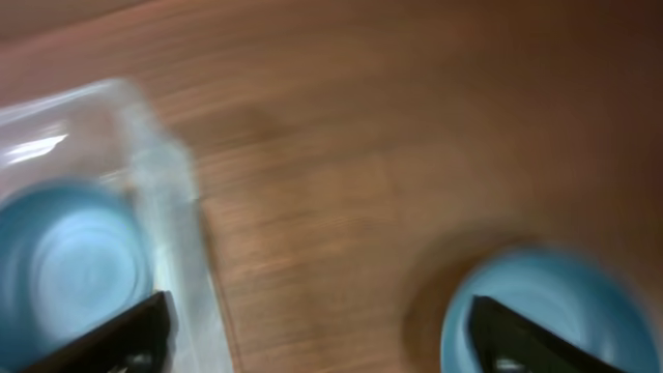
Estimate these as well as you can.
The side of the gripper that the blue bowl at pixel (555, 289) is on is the right.
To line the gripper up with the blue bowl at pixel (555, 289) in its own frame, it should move 24.8 cm to the right and 18.4 cm down.
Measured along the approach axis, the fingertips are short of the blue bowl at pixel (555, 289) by 21.5 cm.
